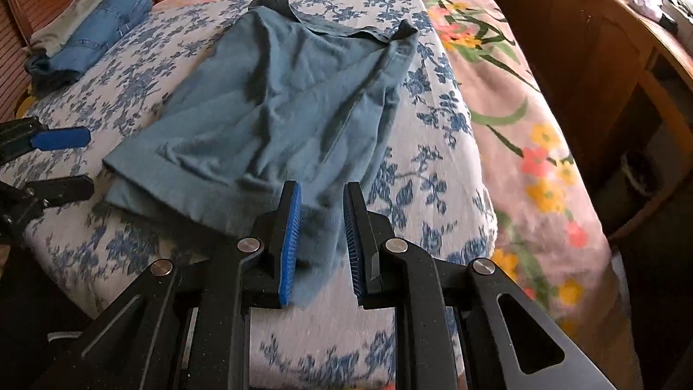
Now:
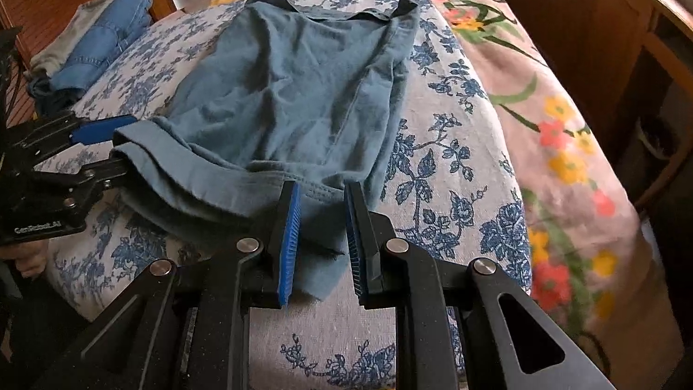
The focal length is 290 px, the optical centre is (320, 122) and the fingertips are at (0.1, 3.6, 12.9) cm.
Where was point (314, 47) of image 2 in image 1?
[312, 63]
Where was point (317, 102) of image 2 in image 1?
[310, 122]
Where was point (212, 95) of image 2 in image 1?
[209, 101]
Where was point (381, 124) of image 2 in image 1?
[368, 150]
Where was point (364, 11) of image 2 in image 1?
[365, 30]
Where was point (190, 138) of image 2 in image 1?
[183, 146]
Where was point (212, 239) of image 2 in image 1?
[206, 240]
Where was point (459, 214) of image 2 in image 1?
[428, 244]
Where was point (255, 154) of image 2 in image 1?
[248, 167]
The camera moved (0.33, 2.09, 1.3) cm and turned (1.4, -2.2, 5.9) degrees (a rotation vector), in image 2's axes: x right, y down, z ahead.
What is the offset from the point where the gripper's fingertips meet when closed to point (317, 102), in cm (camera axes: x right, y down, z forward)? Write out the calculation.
Match in image 1: (310, 122)
Lens distortion: small
Corrected for the turn = (310, 122) rotated by (-1.4, 2.2, -5.9) degrees = (322, 130)
Disparity in y = 130 - 102 = 28 px
Pixels from centre = 130 - 122 = 8 px
Depth = (focal length × move down - pixels from centre × move ahead) / disparity = (290 × 2.09 - 8 × 1.3) / 28 = (606.1 - 10.4) / 28 = 595.7 / 28 = 21.3 cm
Right of the camera = (x - centre x) × depth / focal length = (317 - 320) × 21.3 / 290 = -0.2 cm
Down from the camera = (y - centre y) × depth / focal length = (102 - 122) × 21.3 / 290 = -1.5 cm
From the fingertips = (right, down, depth) - fingertips = (-0.2, -1.5, 21.3) - (0.1, 3.6, 12.9) = (-0.3, -5.1, 8.4) cm
Is that point where the fingertips would close? no
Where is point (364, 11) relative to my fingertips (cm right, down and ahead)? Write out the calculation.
Match in image 1: (365, 30)
Lens distortion: too large to triangulate
Estimated depth ≈ 29.2 cm
Right of the camera ≈ 4.7 cm
Down from the camera ≈ -11.9 cm
From the fingertips = (right, down, depth) - fingertips = (4.7, -11.9, 29.2) - (0.1, 3.6, 12.9) = (4.6, -15.5, 16.3) cm
Is that point where the fingertips would close? no
